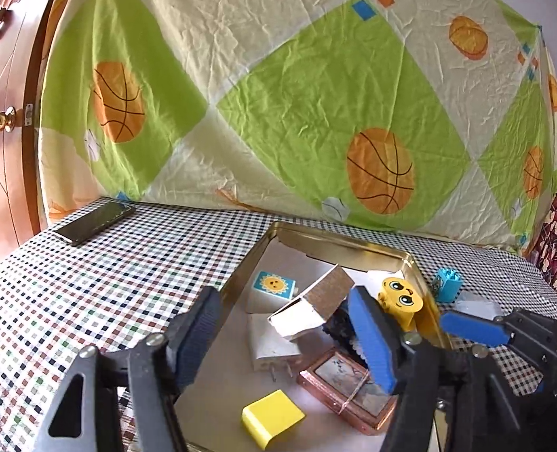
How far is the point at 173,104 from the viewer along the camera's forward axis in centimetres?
36.7

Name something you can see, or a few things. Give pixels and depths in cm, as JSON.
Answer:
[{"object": "sun-print block", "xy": [273, 286], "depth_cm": 22.0}, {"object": "gold tin tray", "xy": [331, 240], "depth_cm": 32.4}, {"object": "yellow face block", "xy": [400, 298], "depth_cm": 22.5}, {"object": "white plug", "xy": [271, 341], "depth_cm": 17.2}, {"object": "copper-framed case", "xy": [345, 389], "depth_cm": 14.0}, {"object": "phone", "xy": [93, 222], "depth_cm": 32.8}]

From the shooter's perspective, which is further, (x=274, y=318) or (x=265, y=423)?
(x=274, y=318)

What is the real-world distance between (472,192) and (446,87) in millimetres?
244

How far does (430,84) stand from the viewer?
34.8 cm

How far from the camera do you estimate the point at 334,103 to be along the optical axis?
367 millimetres

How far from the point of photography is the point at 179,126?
0.386 m

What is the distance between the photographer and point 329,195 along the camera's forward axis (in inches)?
17.42

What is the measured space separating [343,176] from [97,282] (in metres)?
0.404

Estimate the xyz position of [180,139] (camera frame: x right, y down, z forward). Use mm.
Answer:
(-174, -154, 395)

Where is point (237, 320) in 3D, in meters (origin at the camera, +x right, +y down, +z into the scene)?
(-0.037, 0.086, 0.210)

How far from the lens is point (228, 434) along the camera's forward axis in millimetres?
111

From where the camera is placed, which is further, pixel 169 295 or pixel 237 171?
pixel 237 171

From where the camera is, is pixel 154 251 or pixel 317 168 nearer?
pixel 154 251

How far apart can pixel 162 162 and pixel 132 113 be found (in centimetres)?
11.4

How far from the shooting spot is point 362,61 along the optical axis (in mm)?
336

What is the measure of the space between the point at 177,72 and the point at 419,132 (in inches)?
17.82

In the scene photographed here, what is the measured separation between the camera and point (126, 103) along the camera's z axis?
346mm
